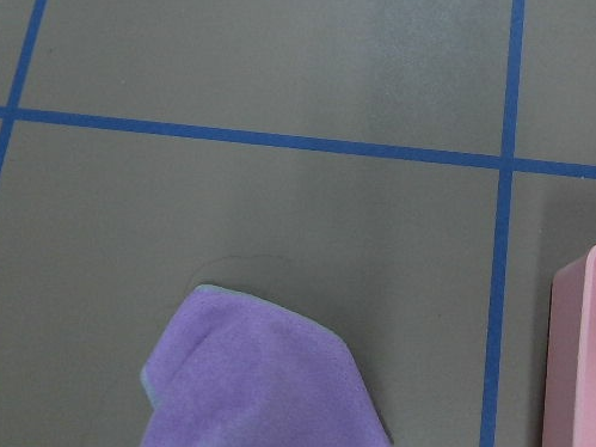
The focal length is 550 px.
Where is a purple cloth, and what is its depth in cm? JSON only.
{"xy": [252, 386], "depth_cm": 34.5}
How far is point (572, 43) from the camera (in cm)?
43.4
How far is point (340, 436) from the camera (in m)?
0.37
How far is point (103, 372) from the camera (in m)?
0.40
